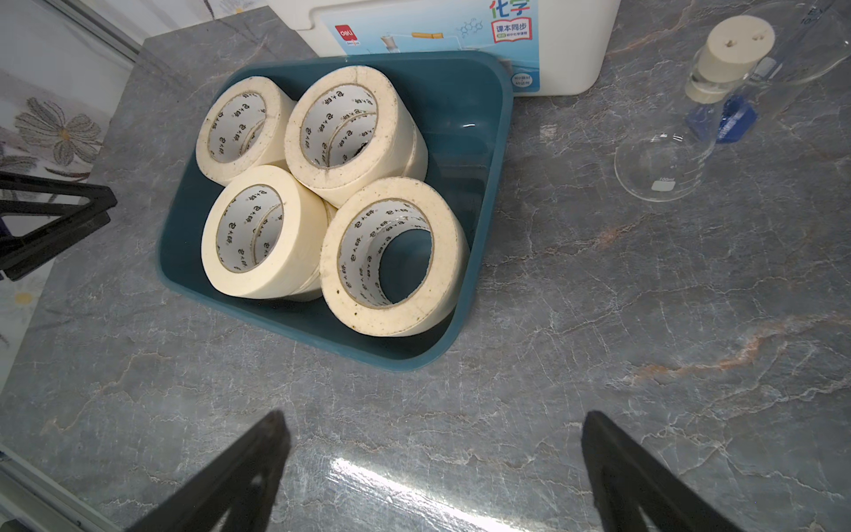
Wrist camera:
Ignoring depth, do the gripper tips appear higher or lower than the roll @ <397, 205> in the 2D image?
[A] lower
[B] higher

[A]

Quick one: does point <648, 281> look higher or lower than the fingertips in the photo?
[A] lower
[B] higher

[B]

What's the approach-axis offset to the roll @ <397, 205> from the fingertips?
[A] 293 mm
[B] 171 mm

[B]

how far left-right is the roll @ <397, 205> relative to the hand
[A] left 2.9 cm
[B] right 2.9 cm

[A]

